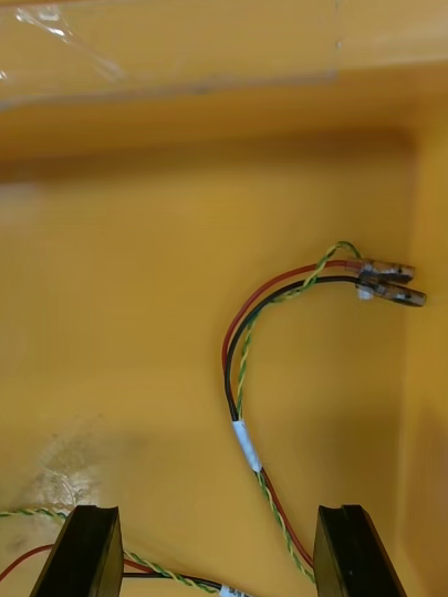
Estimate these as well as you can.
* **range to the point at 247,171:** 14.4 centimetres
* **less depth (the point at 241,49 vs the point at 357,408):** the point at 241,49
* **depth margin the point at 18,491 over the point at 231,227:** 2.7 centimetres
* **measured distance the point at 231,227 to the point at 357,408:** 8.3 centimetres
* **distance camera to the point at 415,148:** 14.0 centimetres
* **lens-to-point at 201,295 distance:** 15.4 centimetres
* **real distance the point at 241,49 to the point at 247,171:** 6.8 centimetres
